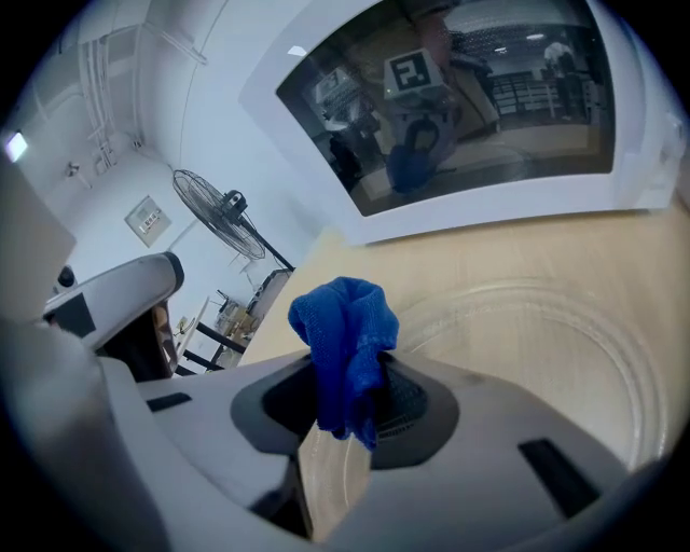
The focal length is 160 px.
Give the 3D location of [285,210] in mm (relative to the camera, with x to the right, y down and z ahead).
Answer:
(-560, -556, 1374)

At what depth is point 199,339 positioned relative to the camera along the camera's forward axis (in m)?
1.872

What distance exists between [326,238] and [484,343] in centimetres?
33.5

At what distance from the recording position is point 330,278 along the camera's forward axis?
24.9 cm

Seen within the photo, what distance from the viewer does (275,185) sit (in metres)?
1.185

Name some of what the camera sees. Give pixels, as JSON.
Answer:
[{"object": "bunched blue cloth", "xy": [345, 335]}, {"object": "glass plate", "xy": [561, 325]}]

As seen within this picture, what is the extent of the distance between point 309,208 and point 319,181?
118.5 centimetres

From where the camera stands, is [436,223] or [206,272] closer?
[436,223]

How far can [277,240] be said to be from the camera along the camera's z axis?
181.8cm

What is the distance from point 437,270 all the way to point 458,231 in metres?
0.062

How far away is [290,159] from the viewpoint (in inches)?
6.23

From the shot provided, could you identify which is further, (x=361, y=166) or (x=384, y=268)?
(x=384, y=268)

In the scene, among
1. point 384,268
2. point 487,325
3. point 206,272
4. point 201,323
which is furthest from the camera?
point 206,272

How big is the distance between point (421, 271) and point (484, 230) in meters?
0.087

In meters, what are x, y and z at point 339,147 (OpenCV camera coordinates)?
(-0.008, -0.120, 0.135)

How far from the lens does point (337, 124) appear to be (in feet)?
0.384

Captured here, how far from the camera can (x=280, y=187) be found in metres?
1.175

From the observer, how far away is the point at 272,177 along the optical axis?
1121mm
